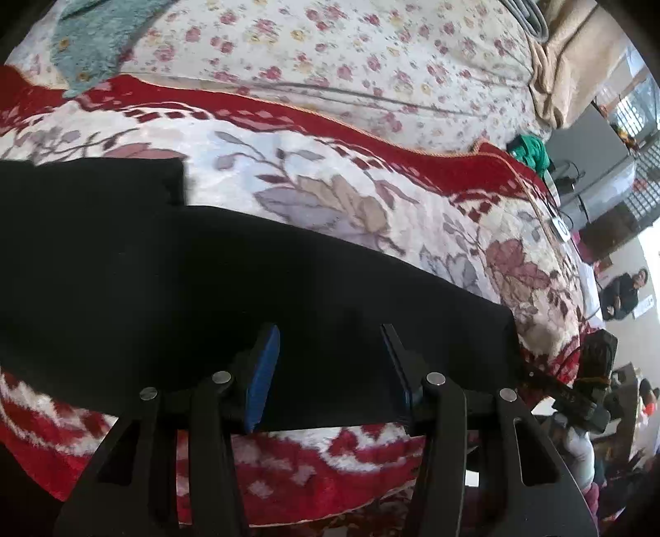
Operator: What's the spatial distance between the surface at (389, 111) and the surface at (347, 315)? [cm]
Robot: 41.2 cm
Operator: Depth order question: does the surface at (389, 87) come after the surface at (347, 315) going away from the camera? Yes or no?
Robot: yes
Operator: How far away does the surface at (312, 399) sit from the point where this was shot? [cm]
Robot: 13.8 cm
